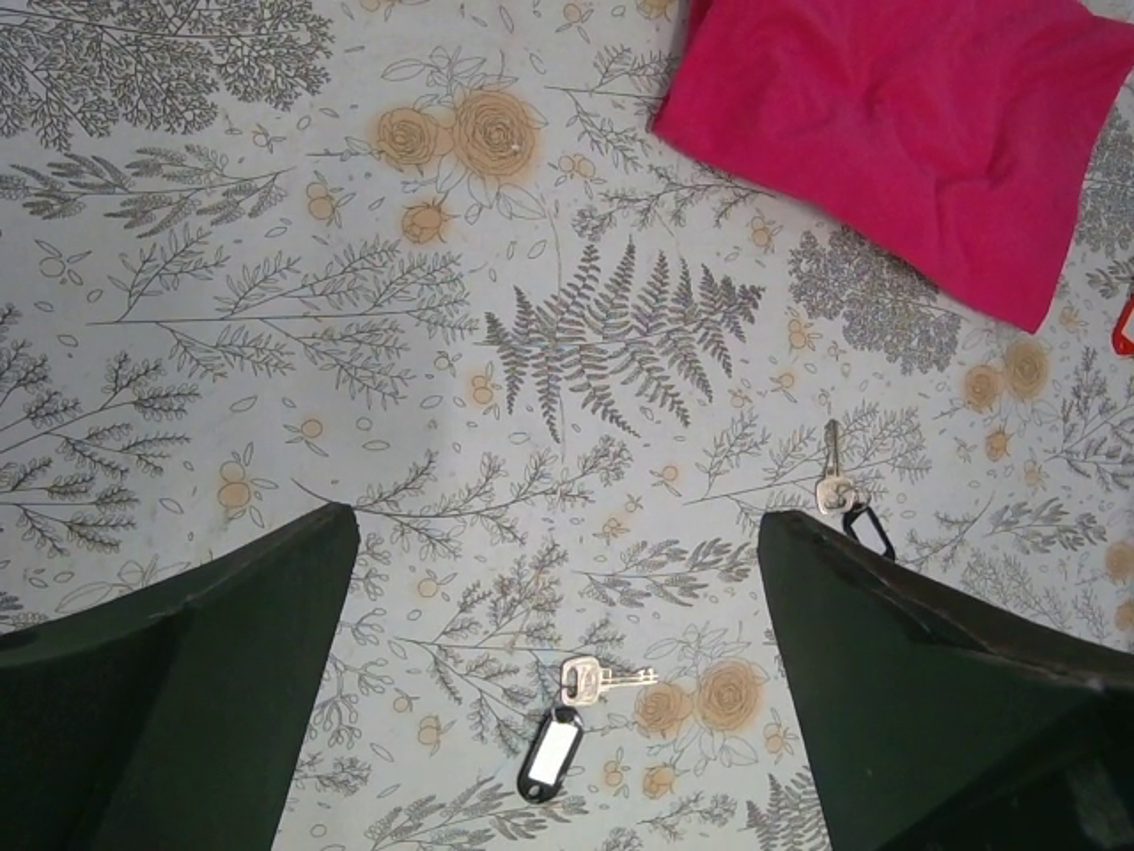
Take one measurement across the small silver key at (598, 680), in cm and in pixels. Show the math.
True size ≈ 5.1 cm
Edges: (560, 680), (656, 680)
Size in pixels = 656 − 560 = 96 px
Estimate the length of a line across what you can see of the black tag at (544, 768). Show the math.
True size ≈ 4.7 cm
Edges: (531, 800), (570, 710)
Size in pixels = √((570 − 531)² + (800 − 710)²) = 98 px
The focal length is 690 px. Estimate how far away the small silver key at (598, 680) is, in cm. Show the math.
Depth = focal length × true size / size in pixels = 690 × 5.1 / 96 = 36.7 cm
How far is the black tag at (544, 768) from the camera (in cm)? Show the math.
Depth = focal length × true size / size in pixels = 690 × 4.7 / 98 = 33.1 cm
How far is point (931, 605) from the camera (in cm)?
9.0
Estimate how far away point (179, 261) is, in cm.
28.4
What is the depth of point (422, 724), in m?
0.319
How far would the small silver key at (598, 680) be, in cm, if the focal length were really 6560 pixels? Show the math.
Depth = focal length × true size / size in pixels = 6560 × 5.1 / 96 = 348.5 cm
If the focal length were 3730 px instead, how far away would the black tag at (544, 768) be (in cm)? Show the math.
Depth = focal length × true size / size in pixels = 3730 × 4.7 / 98 = 178.9 cm
